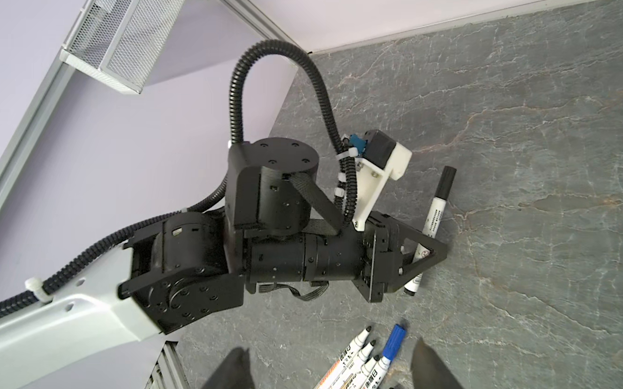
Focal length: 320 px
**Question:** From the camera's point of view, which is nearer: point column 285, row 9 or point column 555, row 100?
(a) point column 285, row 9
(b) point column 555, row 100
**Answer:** (b) point column 555, row 100

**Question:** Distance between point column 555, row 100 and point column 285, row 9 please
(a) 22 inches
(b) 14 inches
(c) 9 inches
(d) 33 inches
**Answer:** (a) 22 inches

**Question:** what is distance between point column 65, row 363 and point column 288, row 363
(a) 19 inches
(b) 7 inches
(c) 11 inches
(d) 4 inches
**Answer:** (c) 11 inches

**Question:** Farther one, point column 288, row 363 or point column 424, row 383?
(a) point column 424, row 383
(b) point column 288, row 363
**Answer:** (b) point column 288, row 363

